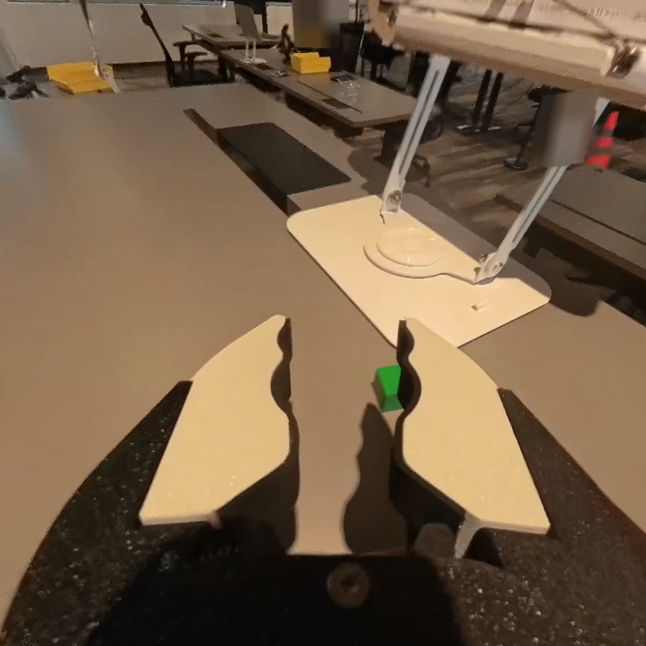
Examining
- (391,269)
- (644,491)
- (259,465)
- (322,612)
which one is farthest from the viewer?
(391,269)

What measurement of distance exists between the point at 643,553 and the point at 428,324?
0.17 metres

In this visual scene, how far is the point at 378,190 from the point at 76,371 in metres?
0.36

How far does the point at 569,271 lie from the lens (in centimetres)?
183.7

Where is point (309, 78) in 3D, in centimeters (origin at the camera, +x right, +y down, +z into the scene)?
(-9.4, -197.9, 297.8)

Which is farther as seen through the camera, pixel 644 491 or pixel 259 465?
pixel 644 491

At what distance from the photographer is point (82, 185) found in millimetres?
424

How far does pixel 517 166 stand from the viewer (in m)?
3.56

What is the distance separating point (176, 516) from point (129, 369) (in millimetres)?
201

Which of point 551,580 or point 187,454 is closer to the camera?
point 551,580

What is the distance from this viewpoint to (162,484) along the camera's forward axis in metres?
0.07

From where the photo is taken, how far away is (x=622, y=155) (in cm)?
387.1

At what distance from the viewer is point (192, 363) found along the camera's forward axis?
238 mm

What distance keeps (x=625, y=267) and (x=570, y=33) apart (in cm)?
131.7

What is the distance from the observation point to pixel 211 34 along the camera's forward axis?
13.539 ft

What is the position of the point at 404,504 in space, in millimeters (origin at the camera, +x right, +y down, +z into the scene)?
(18, 39, 71)

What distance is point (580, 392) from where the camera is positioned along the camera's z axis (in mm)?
219

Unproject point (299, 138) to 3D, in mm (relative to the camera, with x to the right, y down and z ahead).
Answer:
(-32, -281, 558)

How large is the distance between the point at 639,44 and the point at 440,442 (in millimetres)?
230

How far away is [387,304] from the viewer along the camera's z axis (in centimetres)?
27.7

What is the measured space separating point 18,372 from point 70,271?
0.352ft

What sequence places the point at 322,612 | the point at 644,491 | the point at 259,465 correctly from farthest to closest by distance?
the point at 644,491 → the point at 259,465 → the point at 322,612
